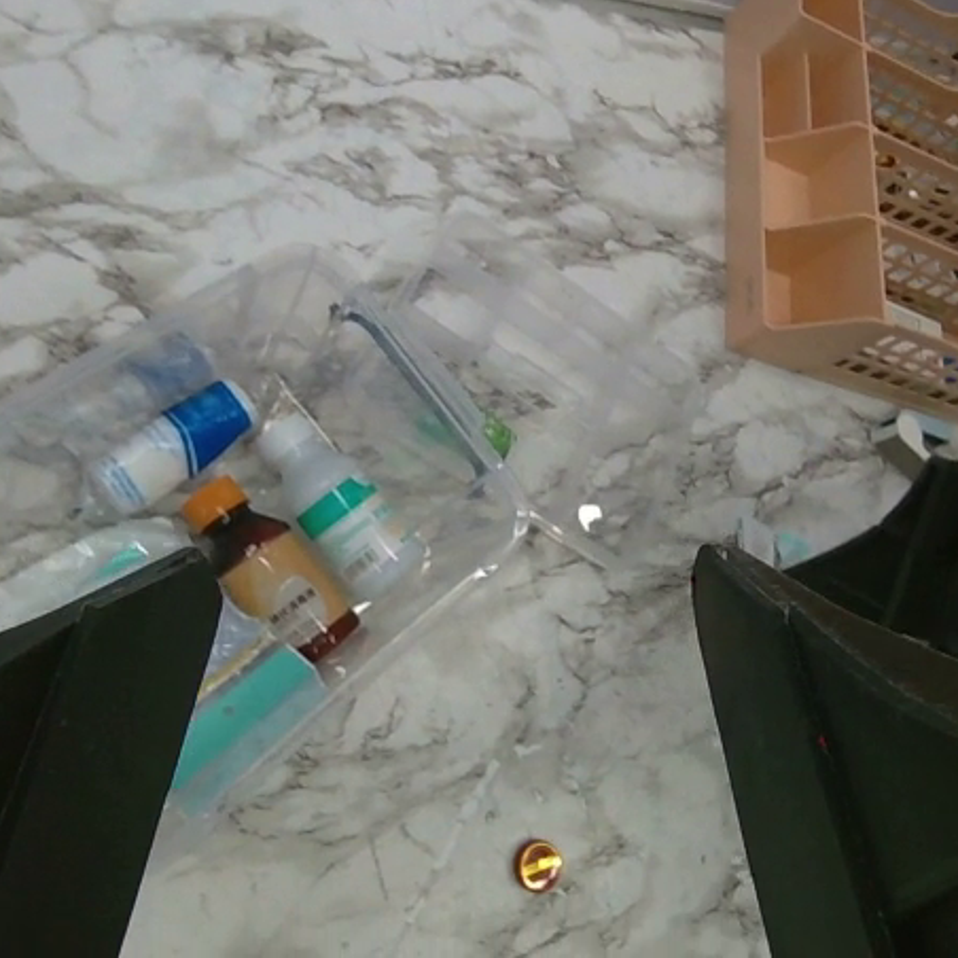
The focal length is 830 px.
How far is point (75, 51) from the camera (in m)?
0.47
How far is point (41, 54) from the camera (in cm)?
45.9
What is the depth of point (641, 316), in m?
0.58
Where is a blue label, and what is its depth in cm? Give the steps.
Position in the image: (210, 418)
Edge pixels: (182, 441), (245, 405)
Size in pixels = √((245 - 182)² + (441 - 405)²) = 73 px
True size ≈ 3.4 cm
Distance from the camera = focal length × true size / size in pixels = 830 × 3.4 / 73 = 38.7 cm
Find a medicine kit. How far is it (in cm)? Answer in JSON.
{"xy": [323, 518], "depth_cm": 41.0}
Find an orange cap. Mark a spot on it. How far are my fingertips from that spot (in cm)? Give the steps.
Where the fingertips would meet: pixel (452, 563), depth ≈ 14.9 cm
Orange cap: pixel (219, 497), depth ≈ 39.7 cm
Ahead = object depth - fingertip depth = 39.7 - 14.9 = 24.8 cm
Right of the fingertips ≈ -12.4 cm
Down from the fingertips ≈ -0.1 cm
Distance = √(ahead² + right² + down²) = √(24.8² + (-12.4)² + (-0.1)²) = 27.7 cm
